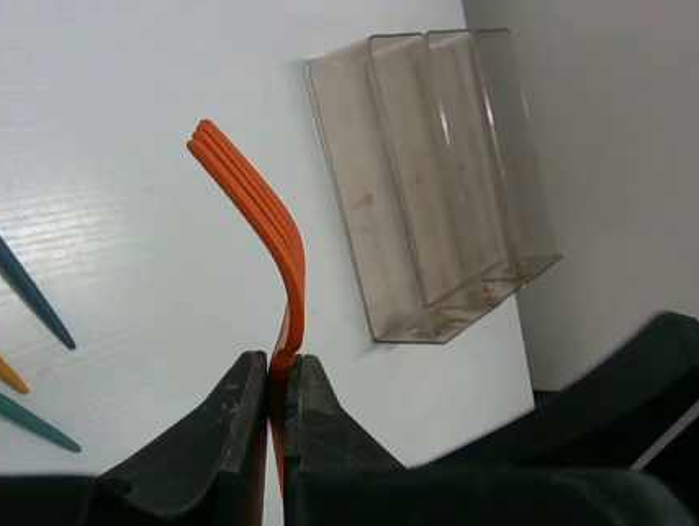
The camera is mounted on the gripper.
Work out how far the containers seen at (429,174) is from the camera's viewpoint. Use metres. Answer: 0.594 m
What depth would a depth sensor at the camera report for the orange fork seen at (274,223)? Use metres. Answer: 0.133 m
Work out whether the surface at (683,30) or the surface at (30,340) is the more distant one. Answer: the surface at (683,30)
